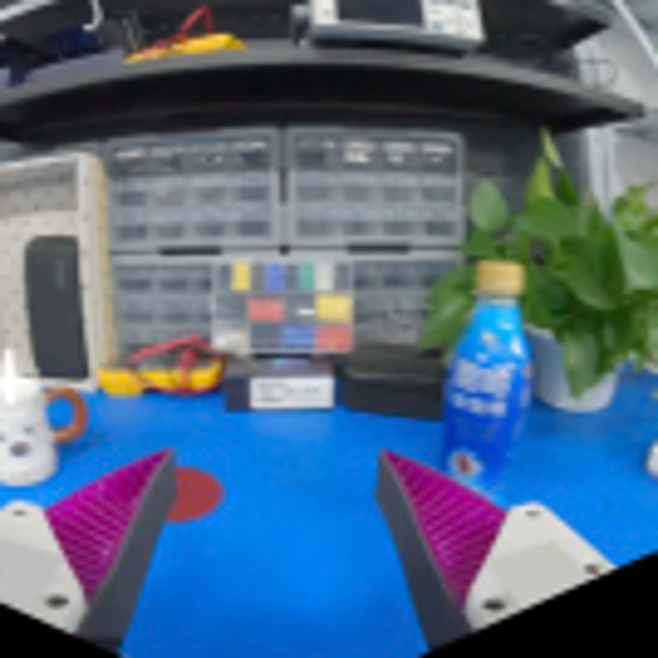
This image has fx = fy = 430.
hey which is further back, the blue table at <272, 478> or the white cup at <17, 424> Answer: The blue table
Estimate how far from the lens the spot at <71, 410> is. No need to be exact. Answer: ~50 centimeters
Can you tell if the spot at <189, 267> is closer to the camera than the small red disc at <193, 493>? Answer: Nope
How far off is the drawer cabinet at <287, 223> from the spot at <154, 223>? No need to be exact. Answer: ~21 centimeters
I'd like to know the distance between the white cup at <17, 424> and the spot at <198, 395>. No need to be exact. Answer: ~30 centimeters
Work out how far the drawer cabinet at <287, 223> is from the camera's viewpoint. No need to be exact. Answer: ~62 centimeters
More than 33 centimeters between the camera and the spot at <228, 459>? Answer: Yep
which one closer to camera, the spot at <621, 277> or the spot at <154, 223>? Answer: The spot at <621, 277>
